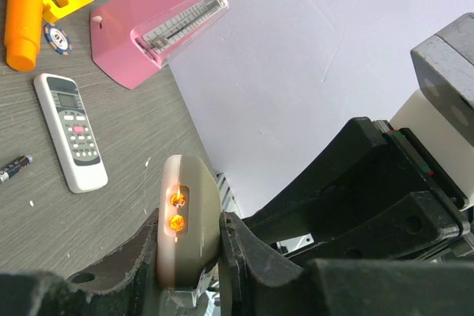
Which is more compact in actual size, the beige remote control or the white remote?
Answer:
The beige remote control
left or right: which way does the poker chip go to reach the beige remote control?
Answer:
Right
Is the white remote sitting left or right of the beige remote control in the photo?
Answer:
Left
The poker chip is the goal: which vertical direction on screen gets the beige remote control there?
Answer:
Up
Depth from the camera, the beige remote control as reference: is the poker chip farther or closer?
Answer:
Farther
